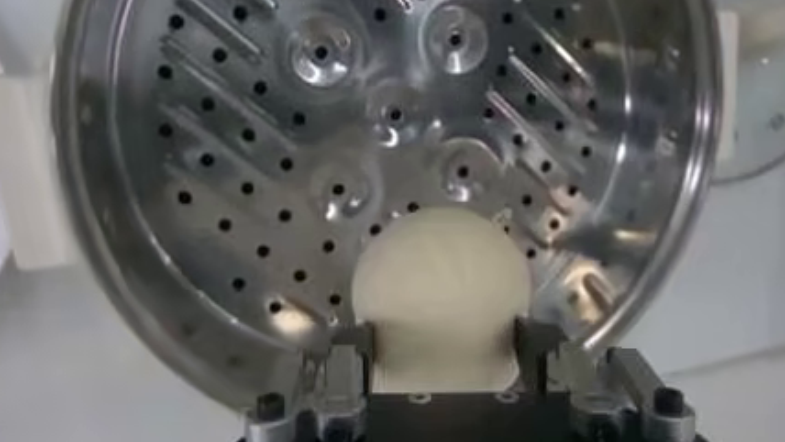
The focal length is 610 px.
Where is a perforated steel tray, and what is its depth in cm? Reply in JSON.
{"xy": [376, 35], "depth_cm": 31.4}
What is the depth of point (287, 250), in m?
0.326
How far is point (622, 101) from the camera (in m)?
0.359
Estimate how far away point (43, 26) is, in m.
0.398
